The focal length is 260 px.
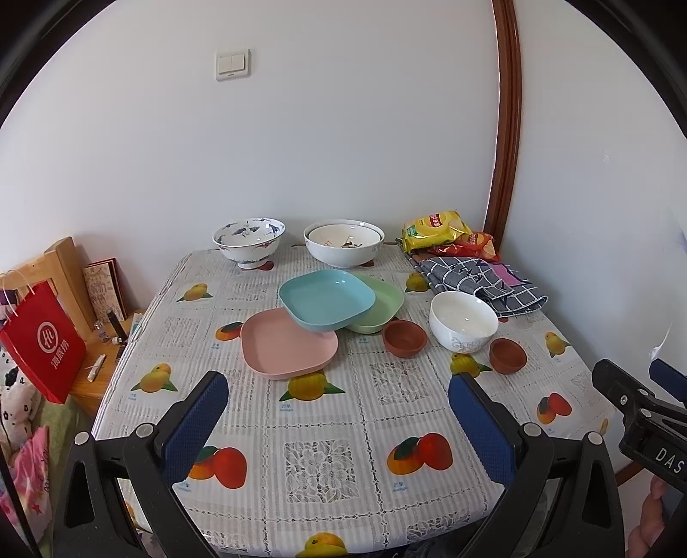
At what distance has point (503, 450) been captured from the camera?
0.200 ft

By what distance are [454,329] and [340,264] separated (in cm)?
29.0

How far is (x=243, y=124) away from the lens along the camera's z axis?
21.26 inches

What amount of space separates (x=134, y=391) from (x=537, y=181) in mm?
1056

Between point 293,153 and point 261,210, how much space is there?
180 millimetres

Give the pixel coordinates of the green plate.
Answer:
(380, 307)

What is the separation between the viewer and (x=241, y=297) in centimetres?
51.1

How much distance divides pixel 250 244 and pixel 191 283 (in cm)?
19.6

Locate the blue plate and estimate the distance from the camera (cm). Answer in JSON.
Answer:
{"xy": [326, 301], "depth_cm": 45.1}

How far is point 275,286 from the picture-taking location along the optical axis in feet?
1.791

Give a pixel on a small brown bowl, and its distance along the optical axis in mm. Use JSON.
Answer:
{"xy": [405, 338], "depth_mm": 420}

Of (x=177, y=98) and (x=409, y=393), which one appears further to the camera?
(x=177, y=98)

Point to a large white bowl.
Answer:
(344,245)

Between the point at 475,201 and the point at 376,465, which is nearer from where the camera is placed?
the point at 376,465

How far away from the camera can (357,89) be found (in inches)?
20.80

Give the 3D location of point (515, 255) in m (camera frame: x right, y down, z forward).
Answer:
(0.571, -0.139, 0.713)

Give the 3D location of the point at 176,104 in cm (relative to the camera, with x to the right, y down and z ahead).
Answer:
(-43.3, -51.8, 45.8)

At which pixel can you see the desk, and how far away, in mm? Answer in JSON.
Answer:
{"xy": [266, 434], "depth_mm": 286}

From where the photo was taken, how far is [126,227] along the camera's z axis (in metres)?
0.609

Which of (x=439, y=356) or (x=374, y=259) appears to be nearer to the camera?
(x=439, y=356)

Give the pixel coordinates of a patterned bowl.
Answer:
(249, 241)

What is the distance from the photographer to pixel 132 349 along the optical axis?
371mm

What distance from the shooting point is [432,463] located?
0.255m
